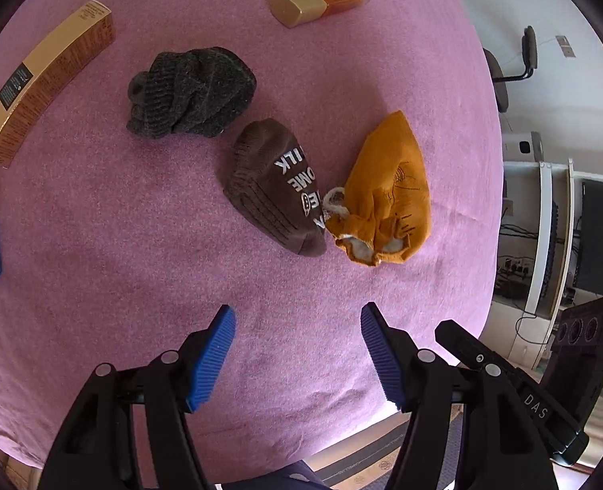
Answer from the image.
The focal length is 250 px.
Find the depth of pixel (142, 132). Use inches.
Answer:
approx. 4.2 in
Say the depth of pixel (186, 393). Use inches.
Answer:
approx. 2.4 in
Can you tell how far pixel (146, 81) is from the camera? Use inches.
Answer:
approx. 3.4 in
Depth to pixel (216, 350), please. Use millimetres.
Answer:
approx. 90 mm
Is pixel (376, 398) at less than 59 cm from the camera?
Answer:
yes
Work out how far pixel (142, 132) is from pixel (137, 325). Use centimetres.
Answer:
approx. 12.6 cm
